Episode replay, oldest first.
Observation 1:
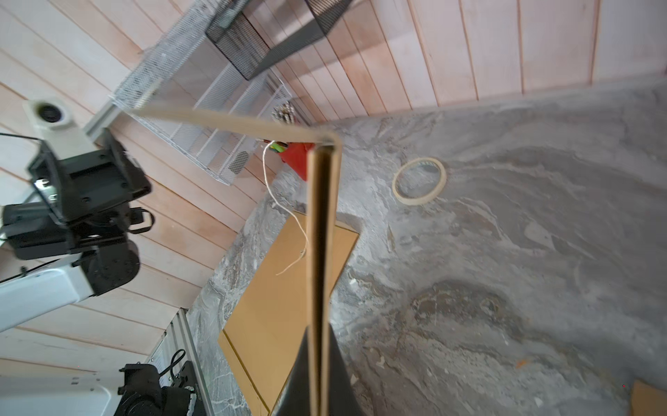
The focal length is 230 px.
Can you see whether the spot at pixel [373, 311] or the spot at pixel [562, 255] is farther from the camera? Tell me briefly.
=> The spot at pixel [373, 311] is further.
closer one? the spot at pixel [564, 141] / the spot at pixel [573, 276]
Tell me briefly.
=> the spot at pixel [573, 276]
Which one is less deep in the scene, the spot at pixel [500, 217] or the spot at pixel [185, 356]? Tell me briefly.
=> the spot at pixel [500, 217]
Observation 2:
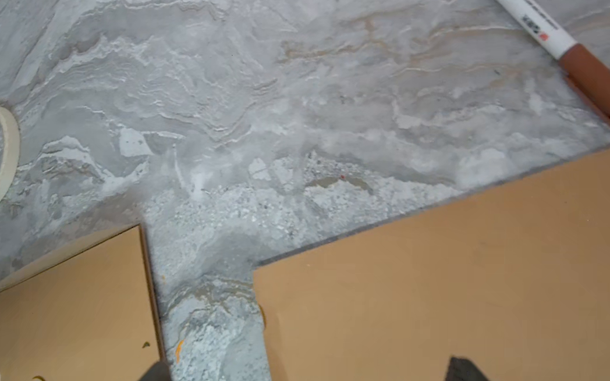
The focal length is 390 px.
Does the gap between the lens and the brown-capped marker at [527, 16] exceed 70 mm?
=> yep
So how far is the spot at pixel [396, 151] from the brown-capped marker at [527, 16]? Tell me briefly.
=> I'd say 87 mm.
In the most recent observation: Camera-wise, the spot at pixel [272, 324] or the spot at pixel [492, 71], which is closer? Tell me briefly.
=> The spot at pixel [492, 71], by the look of it.
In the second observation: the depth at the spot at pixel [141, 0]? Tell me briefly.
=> Its depth is about 308 mm.
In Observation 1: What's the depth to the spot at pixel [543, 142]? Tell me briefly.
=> Somewhere near 329 mm.
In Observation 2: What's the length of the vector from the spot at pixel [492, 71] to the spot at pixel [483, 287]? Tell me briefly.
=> I'd say 99 mm.
